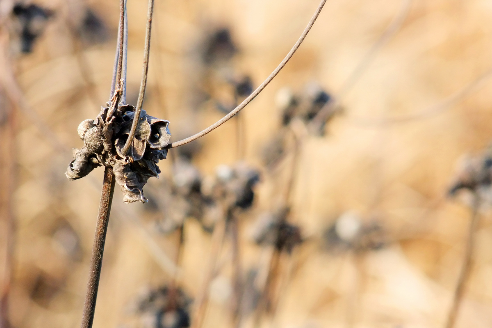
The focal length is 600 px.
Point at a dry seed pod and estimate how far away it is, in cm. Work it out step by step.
Position in the image: (112, 145)
Edge pixels: (74, 151), (165, 148)
Span in pixels = √((165 − 74)² + (151 − 148)²) = 91 px
Real span ≈ 1.8 cm
Depth = focal length × real span / span in pixels = 600 × 1.8 / 91 = 11.9 cm
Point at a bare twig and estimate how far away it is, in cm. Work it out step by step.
Position in the image: (98, 247)
Edge pixels: (86, 327), (110, 167)
Span in pixels = √((110 − 86)² + (327 − 167)²) = 162 px
Real span ≈ 3.0 cm
Depth = focal length × real span / span in pixels = 600 × 3.0 / 162 = 11.1 cm
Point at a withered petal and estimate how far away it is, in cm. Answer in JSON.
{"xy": [81, 165], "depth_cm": 11.7}
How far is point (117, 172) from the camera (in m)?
0.115
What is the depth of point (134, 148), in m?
0.116
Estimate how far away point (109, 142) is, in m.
0.115
